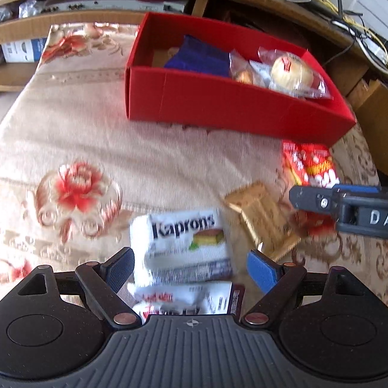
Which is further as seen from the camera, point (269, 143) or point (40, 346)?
point (269, 143)

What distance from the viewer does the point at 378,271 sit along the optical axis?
0.222 meters

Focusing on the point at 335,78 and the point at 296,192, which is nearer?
the point at 296,192

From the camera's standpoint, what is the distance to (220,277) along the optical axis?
16.5cm

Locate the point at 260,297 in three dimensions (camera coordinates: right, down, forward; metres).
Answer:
(0.060, 0.093, 0.178)

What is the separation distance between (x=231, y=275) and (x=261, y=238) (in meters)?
0.047

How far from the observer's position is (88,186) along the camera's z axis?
184 millimetres

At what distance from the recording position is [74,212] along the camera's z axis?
0.170 m

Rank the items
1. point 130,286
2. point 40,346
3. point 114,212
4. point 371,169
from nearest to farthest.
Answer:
point 40,346
point 130,286
point 114,212
point 371,169

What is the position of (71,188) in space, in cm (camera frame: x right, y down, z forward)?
(-10.9, -0.6, 17.8)

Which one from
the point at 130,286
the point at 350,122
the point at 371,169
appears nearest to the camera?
the point at 130,286

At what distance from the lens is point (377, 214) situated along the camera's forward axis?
0.077 metres

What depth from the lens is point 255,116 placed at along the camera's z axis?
0.747 ft

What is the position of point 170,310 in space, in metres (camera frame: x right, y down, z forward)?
(-0.017, 0.082, 0.143)

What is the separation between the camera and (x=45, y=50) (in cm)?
27.5

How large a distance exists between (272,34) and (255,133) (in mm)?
299

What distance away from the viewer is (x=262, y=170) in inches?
9.32

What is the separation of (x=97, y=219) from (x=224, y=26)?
32.4 cm

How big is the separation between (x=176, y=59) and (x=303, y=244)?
0.806 feet

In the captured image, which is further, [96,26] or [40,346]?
[96,26]

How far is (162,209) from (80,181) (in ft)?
0.264

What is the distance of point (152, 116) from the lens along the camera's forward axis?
221 mm

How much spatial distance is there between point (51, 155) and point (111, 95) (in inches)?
4.02
